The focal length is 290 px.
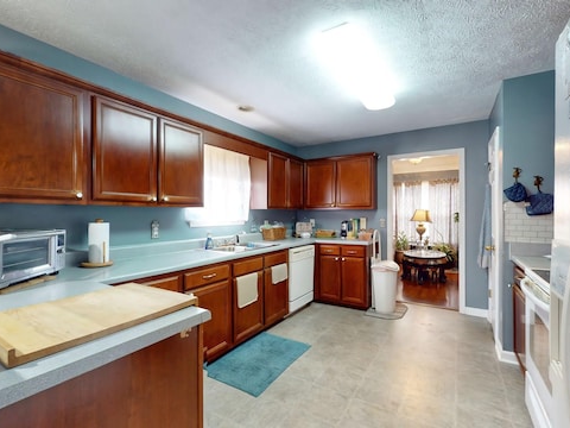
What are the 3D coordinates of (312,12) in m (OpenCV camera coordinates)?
(0.16, -1.15, 1.65)

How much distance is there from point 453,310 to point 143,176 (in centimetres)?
394

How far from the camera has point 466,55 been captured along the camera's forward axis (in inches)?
84.0

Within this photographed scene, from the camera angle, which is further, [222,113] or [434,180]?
[434,180]

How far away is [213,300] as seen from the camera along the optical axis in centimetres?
243

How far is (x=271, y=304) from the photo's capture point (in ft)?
10.5

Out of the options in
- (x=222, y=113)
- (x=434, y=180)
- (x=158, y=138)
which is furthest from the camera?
(x=434, y=180)

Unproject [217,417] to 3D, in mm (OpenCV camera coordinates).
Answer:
(-425, 1288, 1812)

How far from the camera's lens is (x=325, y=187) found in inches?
173

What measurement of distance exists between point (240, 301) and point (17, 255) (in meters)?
1.71

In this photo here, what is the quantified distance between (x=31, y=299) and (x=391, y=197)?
13.3 feet

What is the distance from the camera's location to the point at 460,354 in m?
2.60

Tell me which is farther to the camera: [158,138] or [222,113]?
[222,113]

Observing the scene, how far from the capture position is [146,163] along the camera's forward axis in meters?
2.27

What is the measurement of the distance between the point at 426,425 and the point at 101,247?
2440 millimetres

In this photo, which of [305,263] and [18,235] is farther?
[305,263]

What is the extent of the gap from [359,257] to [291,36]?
2.77 metres

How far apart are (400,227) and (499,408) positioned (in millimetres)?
5296

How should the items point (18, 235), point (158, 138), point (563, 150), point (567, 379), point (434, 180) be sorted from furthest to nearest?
point (434, 180)
point (158, 138)
point (18, 235)
point (563, 150)
point (567, 379)

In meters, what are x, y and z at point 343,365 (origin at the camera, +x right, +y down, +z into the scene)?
(0.49, 1.27, 2.41)

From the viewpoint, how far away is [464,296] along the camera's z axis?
3.65m

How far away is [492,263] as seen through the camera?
307 centimetres

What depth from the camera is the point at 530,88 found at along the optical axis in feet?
8.00
